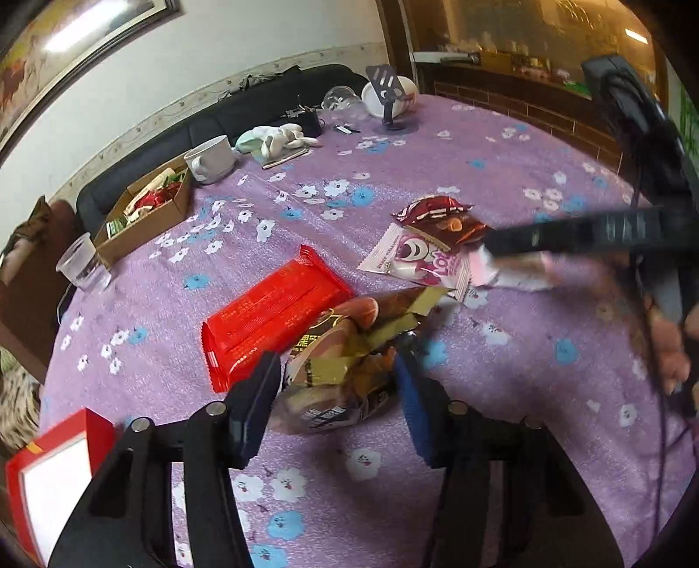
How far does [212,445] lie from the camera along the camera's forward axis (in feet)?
0.18

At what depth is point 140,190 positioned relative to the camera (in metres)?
0.49

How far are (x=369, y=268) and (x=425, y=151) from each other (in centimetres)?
23.8

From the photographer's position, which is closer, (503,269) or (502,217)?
(503,269)

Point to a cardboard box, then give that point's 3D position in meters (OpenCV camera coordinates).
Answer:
(144, 219), at (-0.275, -0.097, 0.307)

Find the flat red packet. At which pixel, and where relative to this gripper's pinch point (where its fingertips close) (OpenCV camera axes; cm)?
[271,313], offset (-4.1, -1.8, 3.9)

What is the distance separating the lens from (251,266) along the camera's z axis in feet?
0.74

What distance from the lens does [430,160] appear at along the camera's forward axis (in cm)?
30.0

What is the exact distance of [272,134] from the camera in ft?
1.24

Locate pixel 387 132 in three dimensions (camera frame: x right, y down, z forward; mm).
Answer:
(86, -257, 393)

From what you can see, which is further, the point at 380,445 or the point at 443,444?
the point at 380,445

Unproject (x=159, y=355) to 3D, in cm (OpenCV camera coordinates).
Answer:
(-14.4, 5.6, 18.1)

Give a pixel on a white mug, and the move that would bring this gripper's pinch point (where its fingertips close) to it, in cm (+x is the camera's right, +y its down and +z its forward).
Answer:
(212, 160), offset (-20.3, -24.2, 24.4)

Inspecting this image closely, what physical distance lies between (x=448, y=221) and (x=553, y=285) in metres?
0.10

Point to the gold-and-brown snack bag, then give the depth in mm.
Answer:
(345, 372), 97 mm

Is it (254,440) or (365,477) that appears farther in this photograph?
(365,477)

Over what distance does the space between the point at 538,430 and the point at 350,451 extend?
9.1 cm

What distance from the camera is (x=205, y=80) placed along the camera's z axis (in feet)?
3.47

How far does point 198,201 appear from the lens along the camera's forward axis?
1.159 ft

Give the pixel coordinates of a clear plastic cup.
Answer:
[83,262]

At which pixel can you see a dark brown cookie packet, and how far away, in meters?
(455, 227), 0.175 meters

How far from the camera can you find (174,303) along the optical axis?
21.6 cm

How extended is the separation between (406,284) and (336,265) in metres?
0.05
